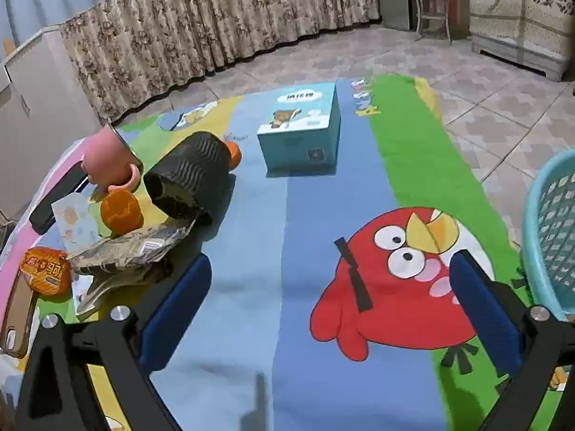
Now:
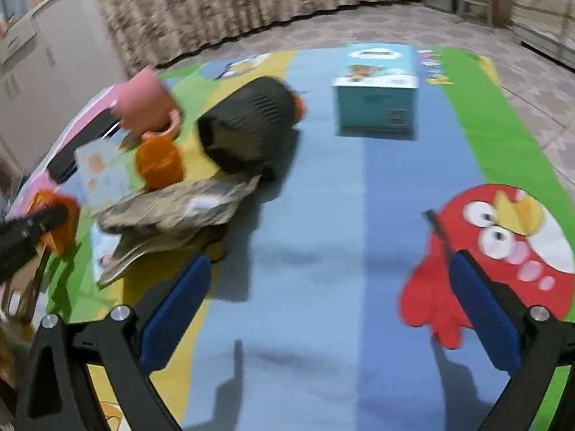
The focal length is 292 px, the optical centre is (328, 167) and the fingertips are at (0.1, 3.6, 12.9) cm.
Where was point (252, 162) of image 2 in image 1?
[193, 208]
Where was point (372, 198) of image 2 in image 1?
[290, 232]
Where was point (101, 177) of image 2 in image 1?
[75, 228]
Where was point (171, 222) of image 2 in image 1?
[124, 261]
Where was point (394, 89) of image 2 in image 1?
[308, 131]
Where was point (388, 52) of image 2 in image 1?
[312, 93]
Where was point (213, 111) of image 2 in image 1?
[156, 167]
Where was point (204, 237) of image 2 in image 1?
[156, 273]
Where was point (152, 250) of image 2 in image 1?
[115, 285]
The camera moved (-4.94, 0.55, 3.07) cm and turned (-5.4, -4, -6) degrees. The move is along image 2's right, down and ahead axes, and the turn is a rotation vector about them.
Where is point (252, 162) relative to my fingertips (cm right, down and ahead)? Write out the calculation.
In image 1: (193, 208)
Lens distortion: too large to triangulate
Depth by eye: about 22.6 cm
Right of the camera = (x - centre x) * depth / focal length = (252 - 328) * 22.6 / 292 = -5.9 cm
Down from the camera = (y - centre y) * depth / focal length = (162 - 167) * 22.6 / 292 = -0.4 cm
From the fingertips = (right, down, depth) - fingertips = (-5.9, -0.4, 22.6) - (0.1, 3.6, 12.9) = (-6.0, -4.0, 9.7) cm
Between the fingers? no
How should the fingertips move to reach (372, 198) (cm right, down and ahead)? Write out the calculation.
In image 1: (290, 232)
Lens distortion: small
Corrected for the turn = (290, 232) rotated by (5.4, 4, 6) degrees = (306, 200)
Disparity in x = 306 - 372 = -66 px
Pixels from centre = 306 - 328 = -22 px
Depth = (focal length * move right - pixels from centre * move ahead) / disparity = (292 * (-4.94) - (-22) * 3.07) / (-66) = (-1442.48 - (-67.54)) / (-66) = -1374.94 / (-66) = 20.8 cm
Right of the camera = (x - centre x) * depth / focal length = (372 - 328) * 20.8 / 292 = 3.1 cm
Down from the camera = (y - centre y) * depth / focal length = (198 - 167) * 20.8 / 292 = 2.2 cm
From the fingertips = (right, down, depth) - fingertips = (3.1, 2.2, 20.8) - (0.1, 3.6, 12.9) = (3.0, -1.4, 7.9) cm
Between the fingers? no
